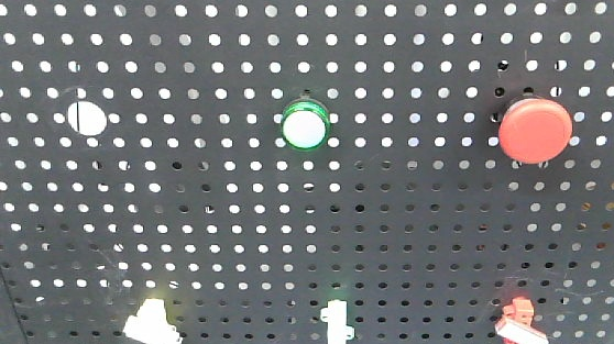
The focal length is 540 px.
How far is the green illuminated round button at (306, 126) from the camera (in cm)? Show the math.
Actual size ≈ 2.6 cm
Edge pixels: (282, 126), (329, 126)
Apparent size = 329 - 282 = 47 px
Depth = focal length * actual size / apparent size = 540 * 2.6 / 47 = 29.9 cm
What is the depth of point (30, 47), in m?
0.296
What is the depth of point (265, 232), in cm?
34.9
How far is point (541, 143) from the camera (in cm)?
29.7
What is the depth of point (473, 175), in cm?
33.0
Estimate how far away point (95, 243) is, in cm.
35.8
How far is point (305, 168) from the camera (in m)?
0.330
